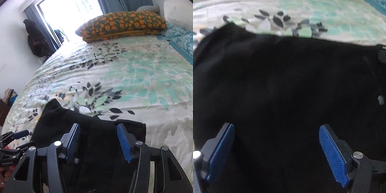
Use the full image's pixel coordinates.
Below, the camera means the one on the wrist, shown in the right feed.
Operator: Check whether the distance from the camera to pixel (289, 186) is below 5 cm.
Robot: No.
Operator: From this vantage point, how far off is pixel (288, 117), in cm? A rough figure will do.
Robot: The camera is 15 cm from pixel (288, 117).
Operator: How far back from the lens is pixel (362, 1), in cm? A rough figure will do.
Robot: About 51 cm from the camera.
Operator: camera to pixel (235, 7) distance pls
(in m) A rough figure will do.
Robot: I'd estimate 0.30 m.
